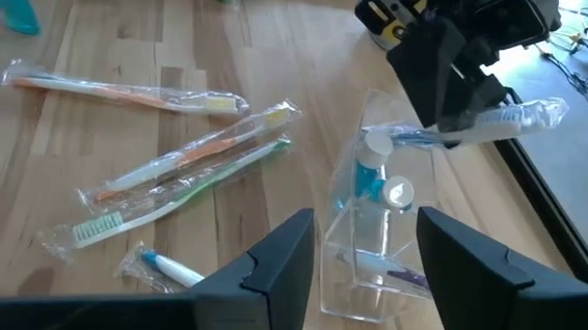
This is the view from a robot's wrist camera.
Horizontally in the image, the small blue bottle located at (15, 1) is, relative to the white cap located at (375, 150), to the left.
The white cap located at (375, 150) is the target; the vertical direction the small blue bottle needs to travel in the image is down.
